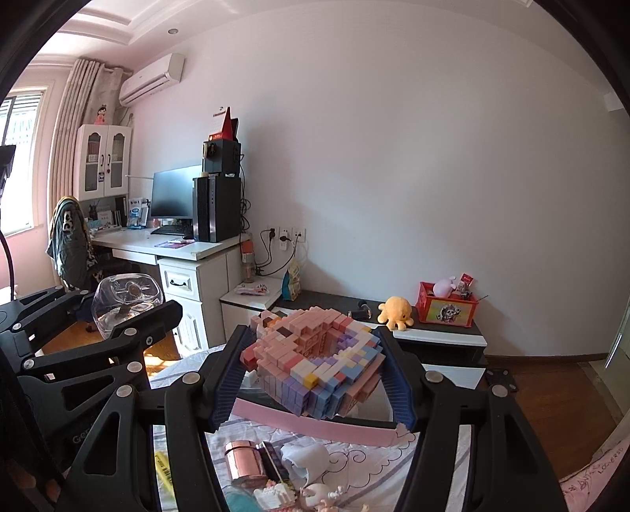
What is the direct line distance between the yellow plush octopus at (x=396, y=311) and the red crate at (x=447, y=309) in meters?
about 0.310 m
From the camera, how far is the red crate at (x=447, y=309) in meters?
about 1.143 m
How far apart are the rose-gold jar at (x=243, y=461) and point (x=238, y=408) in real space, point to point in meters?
about 0.102 m
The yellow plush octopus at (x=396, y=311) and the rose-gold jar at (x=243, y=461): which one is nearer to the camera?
the rose-gold jar
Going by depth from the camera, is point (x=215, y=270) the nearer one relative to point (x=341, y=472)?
no
